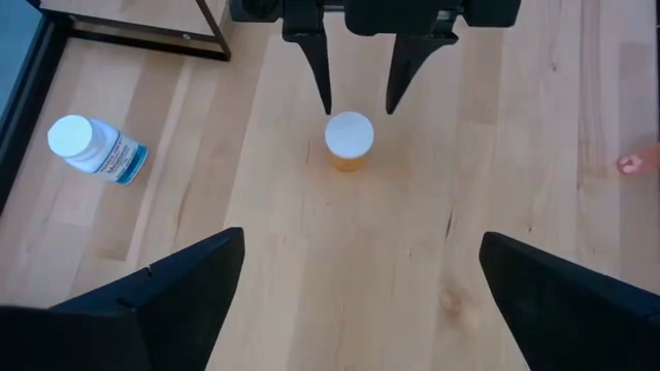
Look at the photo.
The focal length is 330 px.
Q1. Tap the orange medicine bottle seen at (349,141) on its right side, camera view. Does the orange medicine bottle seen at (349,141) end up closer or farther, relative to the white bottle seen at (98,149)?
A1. Closer.

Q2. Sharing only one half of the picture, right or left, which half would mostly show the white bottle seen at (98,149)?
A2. Left.

